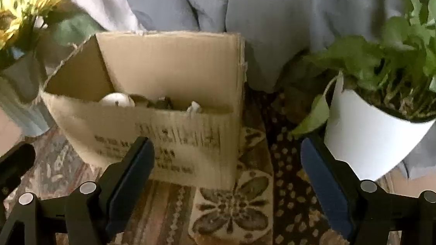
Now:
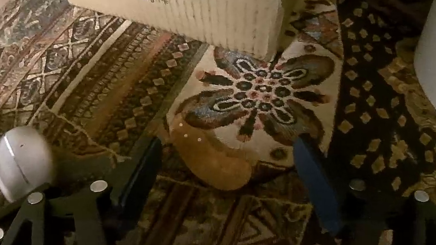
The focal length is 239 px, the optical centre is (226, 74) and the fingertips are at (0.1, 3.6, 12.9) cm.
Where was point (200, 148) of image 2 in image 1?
[211, 243]
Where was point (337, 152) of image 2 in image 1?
[278, 227]
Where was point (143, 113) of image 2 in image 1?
[175, 233]
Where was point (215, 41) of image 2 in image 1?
[200, 186]
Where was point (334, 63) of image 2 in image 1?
[268, 179]
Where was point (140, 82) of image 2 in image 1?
[166, 217]
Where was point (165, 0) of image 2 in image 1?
[168, 172]
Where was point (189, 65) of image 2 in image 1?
[189, 201]
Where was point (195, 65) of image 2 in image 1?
[192, 201]
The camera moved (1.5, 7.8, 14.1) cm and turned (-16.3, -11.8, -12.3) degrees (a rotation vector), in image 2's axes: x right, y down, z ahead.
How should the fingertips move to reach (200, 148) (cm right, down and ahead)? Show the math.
Same point in image 1: (211, 243)
Lens distortion: too large to triangulate
Estimated depth ~ 13.0 cm
Right of the camera ~ -1.5 cm
Down from the camera ~ 4.2 cm
Offset = (right, down, depth) - fingertips = (-1.5, 4.2, 13.0) - (0.1, 3.6, 12.9) = (-1.6, 0.6, 0.1) cm
Between the fingers? yes
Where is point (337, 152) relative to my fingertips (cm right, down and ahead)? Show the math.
Same point in image 1: (278, 227)
Lens distortion: too large to triangulate
Estimated depth ~ 12.6 cm
Right of the camera ~ 6.6 cm
Down from the camera ~ 4.7 cm
Offset = (right, down, depth) - fingertips = (6.6, 4.7, 12.6) - (0.1, 3.6, 12.9) = (6.5, 1.1, -0.3) cm
Between the fingers? no
